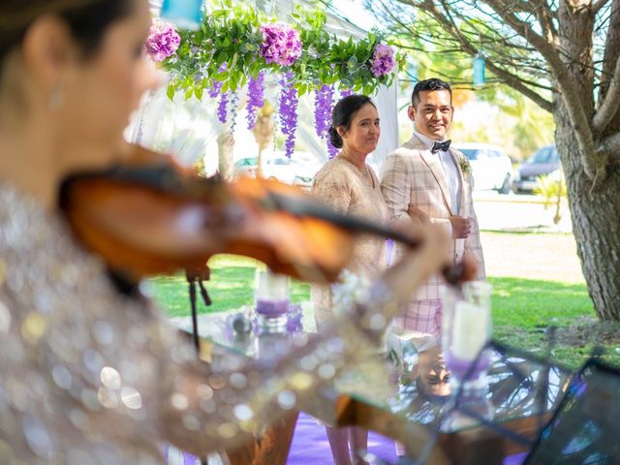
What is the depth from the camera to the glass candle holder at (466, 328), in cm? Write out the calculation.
Opposite edges: (466, 282), (466, 387)
Physical span parallel to the image plane ~ 25.4 cm
Span in pixels = 387 - 282 = 105 px
Focal length ~ 850 px
Depth = focal length * physical span / span in pixels = 850 * 25.4 / 105 = 205.6 cm
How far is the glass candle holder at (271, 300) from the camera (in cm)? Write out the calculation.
Opposite edges: (266, 268), (266, 333)
Physical span parallel to the image plane ~ 21.9 cm
Span in pixels = 333 - 268 = 65 px
Depth = focal length * physical span / span in pixels = 850 * 21.9 / 65 = 286.4 cm
